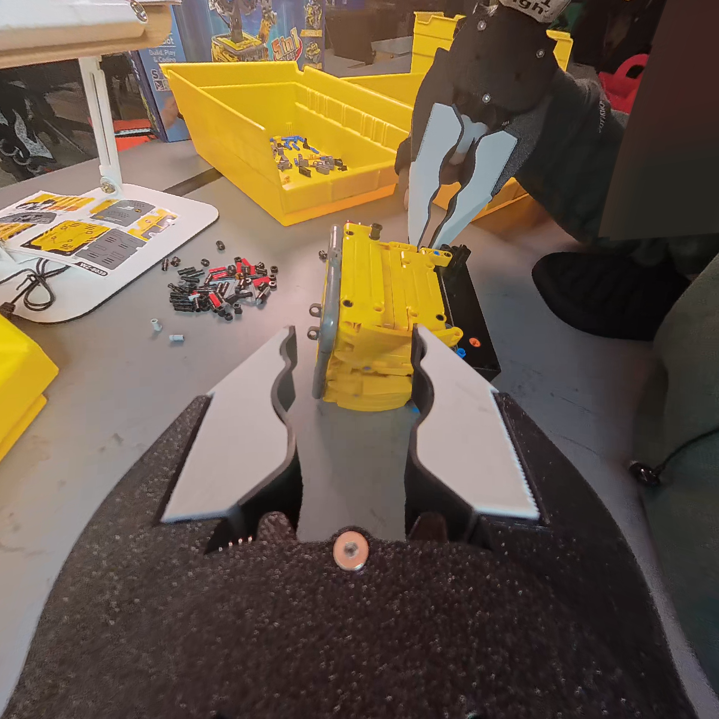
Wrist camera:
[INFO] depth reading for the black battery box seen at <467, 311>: 197 mm
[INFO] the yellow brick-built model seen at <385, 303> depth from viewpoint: 173 mm
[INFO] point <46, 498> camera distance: 171 mm
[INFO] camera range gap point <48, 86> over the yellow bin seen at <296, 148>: 1150 mm
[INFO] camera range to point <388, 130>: 413 mm
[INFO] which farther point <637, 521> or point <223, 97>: point <223, 97>
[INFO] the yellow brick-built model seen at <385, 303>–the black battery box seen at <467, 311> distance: 60 mm
